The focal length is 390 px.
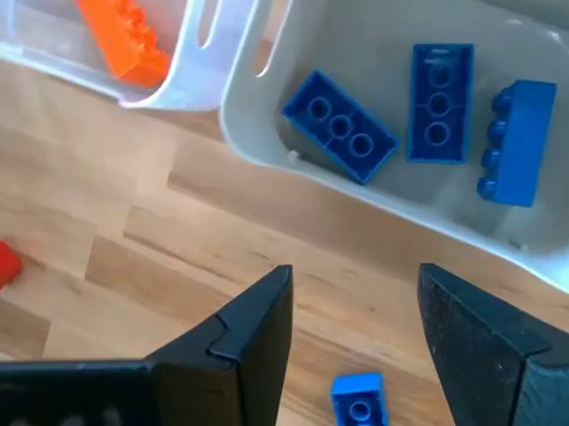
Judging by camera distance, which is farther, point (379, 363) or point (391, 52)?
point (379, 363)

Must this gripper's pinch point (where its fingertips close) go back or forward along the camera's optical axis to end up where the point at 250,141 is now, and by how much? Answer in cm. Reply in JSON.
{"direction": "forward", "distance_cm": 9.1}

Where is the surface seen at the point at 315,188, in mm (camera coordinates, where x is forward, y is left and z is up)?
(257, -22, 16)

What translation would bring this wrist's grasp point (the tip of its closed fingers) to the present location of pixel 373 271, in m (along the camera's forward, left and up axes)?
(0.145, -0.038, -0.020)

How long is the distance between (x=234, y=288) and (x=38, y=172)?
0.576ft

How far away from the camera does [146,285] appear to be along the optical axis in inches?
11.71

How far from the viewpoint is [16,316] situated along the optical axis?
33.1 cm

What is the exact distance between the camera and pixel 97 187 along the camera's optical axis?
0.299 metres

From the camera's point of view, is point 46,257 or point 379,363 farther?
point 46,257

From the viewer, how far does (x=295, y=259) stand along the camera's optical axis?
266 millimetres

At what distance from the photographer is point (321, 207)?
257 mm

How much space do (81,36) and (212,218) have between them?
6.39 inches

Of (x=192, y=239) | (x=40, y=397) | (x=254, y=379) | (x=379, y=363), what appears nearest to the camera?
(x=40, y=397)

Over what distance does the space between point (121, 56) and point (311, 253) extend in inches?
6.68

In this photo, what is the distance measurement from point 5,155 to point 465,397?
0.358 meters

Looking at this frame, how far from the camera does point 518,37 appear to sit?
8.31 inches

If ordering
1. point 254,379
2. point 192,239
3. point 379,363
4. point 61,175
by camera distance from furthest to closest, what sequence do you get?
point 61,175 → point 192,239 → point 379,363 → point 254,379

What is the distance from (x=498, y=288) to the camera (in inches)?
9.17

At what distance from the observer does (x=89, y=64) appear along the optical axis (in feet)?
0.955

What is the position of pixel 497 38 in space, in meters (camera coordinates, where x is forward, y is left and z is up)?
(0.214, -0.125, 0.103)

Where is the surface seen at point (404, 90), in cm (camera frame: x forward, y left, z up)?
(23.2, -7.5, 7.6)

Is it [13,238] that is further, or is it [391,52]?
[13,238]

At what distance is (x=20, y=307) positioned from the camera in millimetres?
329

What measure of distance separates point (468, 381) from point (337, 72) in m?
0.210

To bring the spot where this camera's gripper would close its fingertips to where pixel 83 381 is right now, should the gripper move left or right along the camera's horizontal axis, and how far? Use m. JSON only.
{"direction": "left", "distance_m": 0.041}

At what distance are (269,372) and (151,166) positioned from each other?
23.7cm

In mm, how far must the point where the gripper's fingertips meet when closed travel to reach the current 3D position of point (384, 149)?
131
